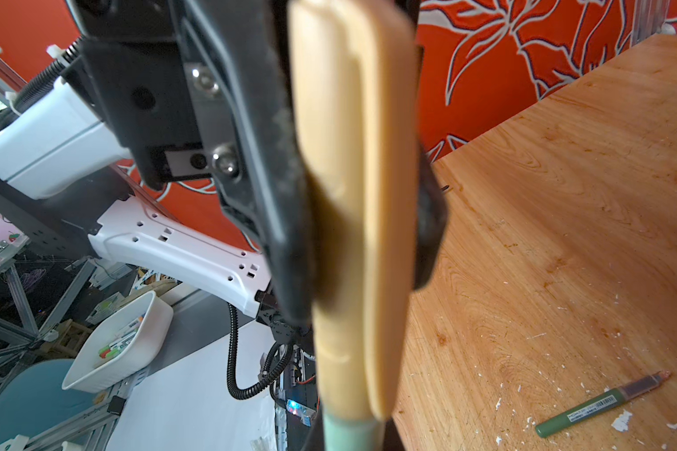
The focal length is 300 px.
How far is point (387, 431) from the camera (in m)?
0.078
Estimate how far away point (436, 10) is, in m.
0.519
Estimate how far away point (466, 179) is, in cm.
55.6
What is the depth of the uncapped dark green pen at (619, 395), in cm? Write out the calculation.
Actual size ≈ 12.7 cm
Edge pixels: (536, 431), (670, 373)
Size in the image = √((670 - 536)² + (431 - 373)²) = 146 px
Depth = focal length × actual size / size in the image = 300 × 12.7 / 146 = 26.1 cm
